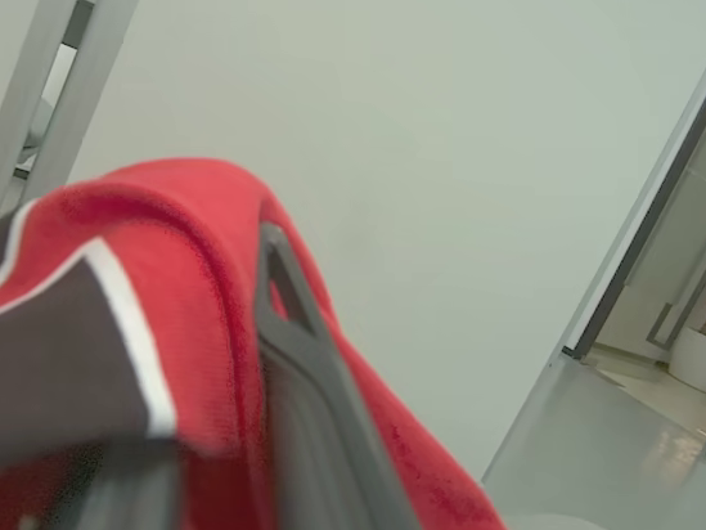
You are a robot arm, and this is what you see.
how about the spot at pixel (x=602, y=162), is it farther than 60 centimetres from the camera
Yes
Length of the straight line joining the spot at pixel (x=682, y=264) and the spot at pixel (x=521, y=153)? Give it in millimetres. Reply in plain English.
distance from the spot at pixel (x=682, y=264) to the spot at pixel (x=521, y=153) is roughly 3980 millimetres
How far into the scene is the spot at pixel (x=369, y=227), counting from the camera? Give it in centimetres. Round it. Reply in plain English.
The spot at pixel (x=369, y=227) lies at roughly 88 centimetres from the camera.
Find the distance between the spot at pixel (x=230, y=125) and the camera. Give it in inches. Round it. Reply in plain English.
From where the picture was taken, the spot at pixel (x=230, y=125) is about 27 inches away.
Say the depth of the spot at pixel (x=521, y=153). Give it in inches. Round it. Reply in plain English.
From where the picture was taken, the spot at pixel (x=521, y=153) is about 39 inches away.
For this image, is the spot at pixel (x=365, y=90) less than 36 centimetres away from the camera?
No
